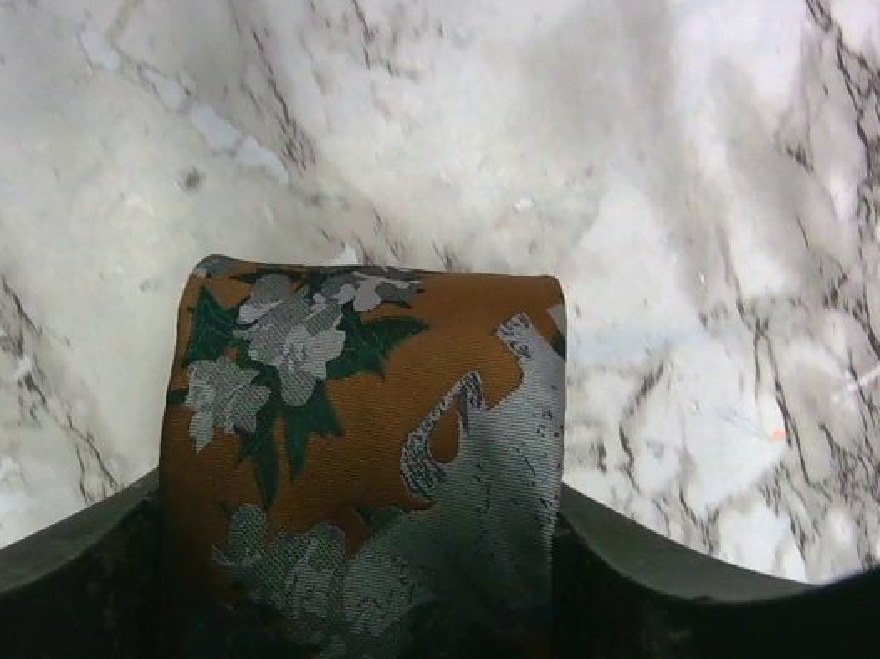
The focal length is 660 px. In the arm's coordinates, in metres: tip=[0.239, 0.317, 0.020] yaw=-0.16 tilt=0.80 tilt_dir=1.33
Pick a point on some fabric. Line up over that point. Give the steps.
Fabric: at (363, 434)
Going straight down, the gripper lands at: (352, 453)
Offset right in the picture ≈ 0.001 m
Offset up in the picture ≈ 0.013 m
Picture right, in the arm's axes = (cos(yaw), sin(yaw)) = (cos(-0.16), sin(-0.16)) = (0.987, -0.159)
Picture up, in the arm's axes = (-sin(yaw), cos(yaw)) = (0.159, 0.987)
Move = offset right × picture right + offset up × picture up = 0.001 × (0.987, -0.159) + 0.013 × (0.159, 0.987) = (0.003, 0.013) m
Goal = tip + move = (0.239, 0.317) + (0.003, 0.013) = (0.242, 0.330) m
Distance to move = √(0.003² + 0.013²) = 0.013 m
Lined up before the move (within 0.02 m)? 0.013 < 0.02, so yes
